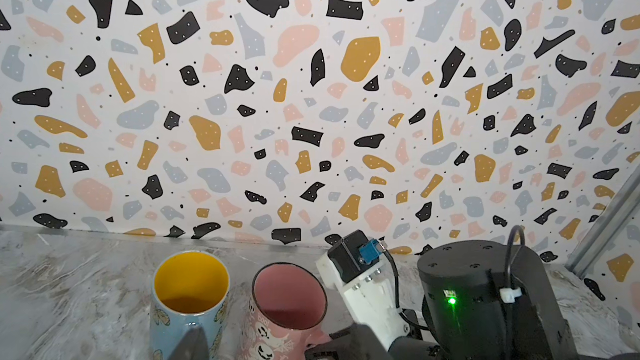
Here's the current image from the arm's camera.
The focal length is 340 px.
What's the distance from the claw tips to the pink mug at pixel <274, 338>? 0.29 meters
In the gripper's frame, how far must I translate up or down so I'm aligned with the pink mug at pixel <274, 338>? down 0.23 meters
